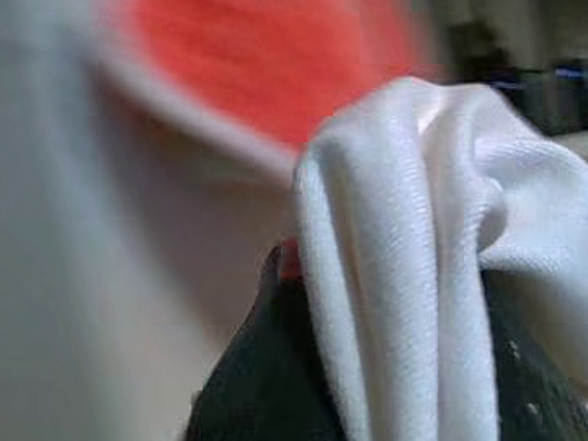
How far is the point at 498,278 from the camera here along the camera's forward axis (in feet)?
0.247

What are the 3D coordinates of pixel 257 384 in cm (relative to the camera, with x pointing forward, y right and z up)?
(6.3, -0.3, -1.5)

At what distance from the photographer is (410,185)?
6.8 cm

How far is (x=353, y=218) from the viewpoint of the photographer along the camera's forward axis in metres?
0.067

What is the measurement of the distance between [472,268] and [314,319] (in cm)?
1.6

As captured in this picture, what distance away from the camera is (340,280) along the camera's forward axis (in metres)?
0.066

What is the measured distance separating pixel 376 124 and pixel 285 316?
2.3cm

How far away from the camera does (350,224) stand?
68 millimetres

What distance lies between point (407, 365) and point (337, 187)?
2.0 centimetres

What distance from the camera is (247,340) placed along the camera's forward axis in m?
0.067

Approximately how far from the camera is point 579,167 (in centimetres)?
9.1

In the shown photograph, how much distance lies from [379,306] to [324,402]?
1.0cm

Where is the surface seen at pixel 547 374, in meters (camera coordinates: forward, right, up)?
(0.064, 0.025, -0.015)

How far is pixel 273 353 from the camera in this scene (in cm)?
6.5

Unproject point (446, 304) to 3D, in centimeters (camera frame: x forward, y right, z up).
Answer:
(6.4, 1.5, -0.8)

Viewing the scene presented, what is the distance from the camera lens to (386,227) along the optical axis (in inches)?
2.56
